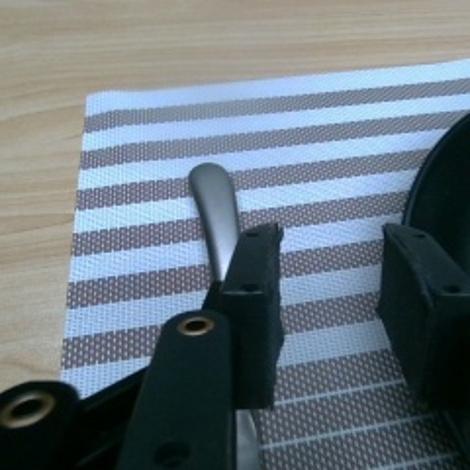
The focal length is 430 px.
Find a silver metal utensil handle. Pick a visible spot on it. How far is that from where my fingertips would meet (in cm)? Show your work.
Where the fingertips would meet: at (329, 243), depth ≈ 11.2 cm
Silver metal utensil handle: at (214, 210), depth ≈ 17.7 cm
Forward = object depth − fingertip depth = 17.7 − 11.2 = 6.5 cm
Right of the fingertips ≈ -4.2 cm
Down from the fingertips ≈ -1.3 cm
Distance = √(forward² + right² + down²) = √(6.5² + (-4.2)² + (-1.3)²) = 7.8 cm
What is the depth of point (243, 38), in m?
0.243
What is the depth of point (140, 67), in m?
0.228
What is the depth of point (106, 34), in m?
0.242
